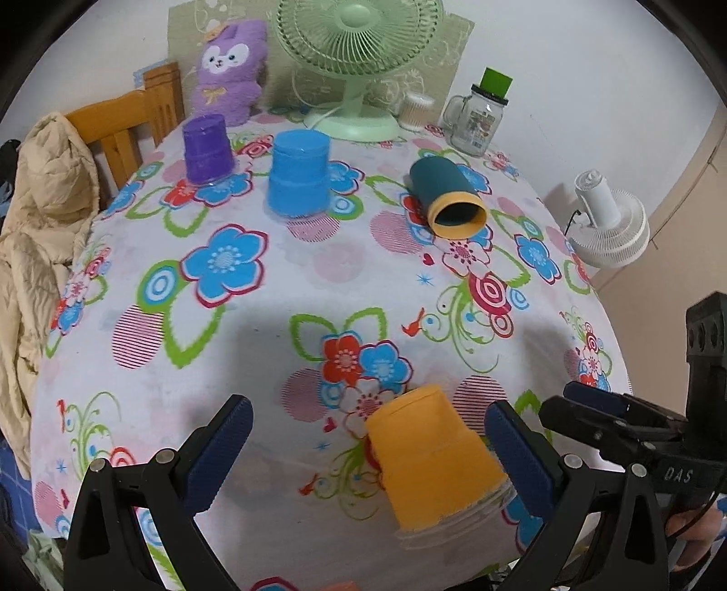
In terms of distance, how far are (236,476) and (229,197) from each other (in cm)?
28.0

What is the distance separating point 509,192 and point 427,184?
226 mm

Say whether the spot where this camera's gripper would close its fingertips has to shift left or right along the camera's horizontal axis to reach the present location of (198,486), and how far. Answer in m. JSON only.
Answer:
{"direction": "left", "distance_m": 0.050}

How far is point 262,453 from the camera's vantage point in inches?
6.26

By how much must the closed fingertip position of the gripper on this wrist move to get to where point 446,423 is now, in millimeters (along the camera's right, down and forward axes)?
(44, 23, 10)

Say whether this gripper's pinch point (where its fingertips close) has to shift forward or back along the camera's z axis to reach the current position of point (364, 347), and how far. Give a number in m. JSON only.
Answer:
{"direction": "forward", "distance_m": 0.081}

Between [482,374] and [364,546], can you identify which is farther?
[482,374]

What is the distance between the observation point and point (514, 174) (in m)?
0.457

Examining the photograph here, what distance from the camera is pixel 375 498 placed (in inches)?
6.19

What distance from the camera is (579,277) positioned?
1.074 feet

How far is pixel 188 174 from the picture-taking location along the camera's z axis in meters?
0.258

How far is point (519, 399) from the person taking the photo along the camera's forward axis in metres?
0.212

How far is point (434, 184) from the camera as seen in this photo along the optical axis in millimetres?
270

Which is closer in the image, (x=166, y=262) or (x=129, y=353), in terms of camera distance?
(x=129, y=353)

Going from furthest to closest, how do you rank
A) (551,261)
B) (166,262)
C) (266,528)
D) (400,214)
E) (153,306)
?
(551,261) > (400,214) > (166,262) > (153,306) > (266,528)

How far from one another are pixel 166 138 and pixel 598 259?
1.068m

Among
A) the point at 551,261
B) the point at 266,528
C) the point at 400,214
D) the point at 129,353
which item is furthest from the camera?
the point at 551,261

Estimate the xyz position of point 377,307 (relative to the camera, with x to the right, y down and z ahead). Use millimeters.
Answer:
(9, -8, 231)

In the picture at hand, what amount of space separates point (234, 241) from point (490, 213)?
1.073 feet

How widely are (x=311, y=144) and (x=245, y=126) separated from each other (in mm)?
296

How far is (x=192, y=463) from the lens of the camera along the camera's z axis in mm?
62

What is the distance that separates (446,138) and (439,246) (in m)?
0.354

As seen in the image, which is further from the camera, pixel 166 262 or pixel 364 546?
pixel 166 262

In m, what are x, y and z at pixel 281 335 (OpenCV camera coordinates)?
(-0.064, 0.014, 0.203)

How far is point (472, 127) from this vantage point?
1.307ft

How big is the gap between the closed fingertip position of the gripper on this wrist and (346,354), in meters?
0.077

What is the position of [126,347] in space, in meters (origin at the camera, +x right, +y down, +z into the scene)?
(-0.198, 0.024, 0.167)
